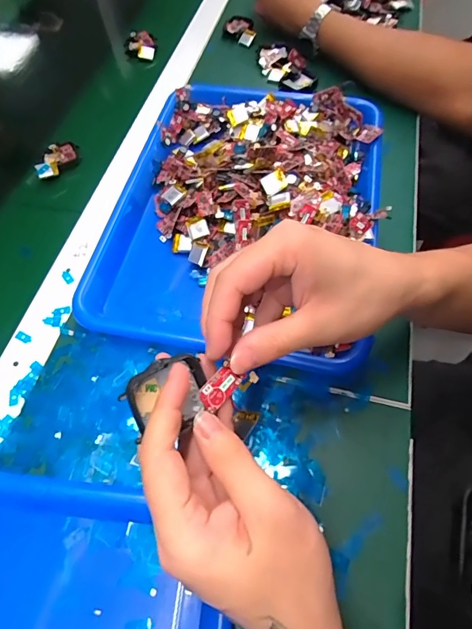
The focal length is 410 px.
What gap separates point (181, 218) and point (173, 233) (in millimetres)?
18

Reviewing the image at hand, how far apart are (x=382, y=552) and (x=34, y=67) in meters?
1.434

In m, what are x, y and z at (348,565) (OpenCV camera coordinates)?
(0.073, 0.161, 0.279)

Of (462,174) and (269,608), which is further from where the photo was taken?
(462,174)

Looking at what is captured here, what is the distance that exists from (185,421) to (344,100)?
39.8 cm

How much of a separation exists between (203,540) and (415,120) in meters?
0.507

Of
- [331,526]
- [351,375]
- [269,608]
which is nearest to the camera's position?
[269,608]

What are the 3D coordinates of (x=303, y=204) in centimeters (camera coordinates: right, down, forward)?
(5.8, -9.6, 35.1)

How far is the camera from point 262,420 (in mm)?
325

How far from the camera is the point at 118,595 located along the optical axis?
27.7 centimetres

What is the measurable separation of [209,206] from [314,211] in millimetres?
96

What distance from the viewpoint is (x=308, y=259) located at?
219 millimetres

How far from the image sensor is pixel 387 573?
277 mm

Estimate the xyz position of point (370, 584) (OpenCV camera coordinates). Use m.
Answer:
(0.085, 0.169, 0.273)

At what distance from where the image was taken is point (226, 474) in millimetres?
208

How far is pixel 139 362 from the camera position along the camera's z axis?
349 mm

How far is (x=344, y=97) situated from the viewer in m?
0.442

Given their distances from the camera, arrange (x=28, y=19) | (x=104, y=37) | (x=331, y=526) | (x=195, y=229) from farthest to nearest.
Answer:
1. (x=104, y=37)
2. (x=28, y=19)
3. (x=195, y=229)
4. (x=331, y=526)

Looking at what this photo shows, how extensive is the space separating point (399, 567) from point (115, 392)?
0.235m

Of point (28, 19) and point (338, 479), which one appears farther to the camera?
point (28, 19)

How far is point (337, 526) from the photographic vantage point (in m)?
0.292

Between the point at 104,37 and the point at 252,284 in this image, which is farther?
the point at 104,37

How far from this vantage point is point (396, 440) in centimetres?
31.7
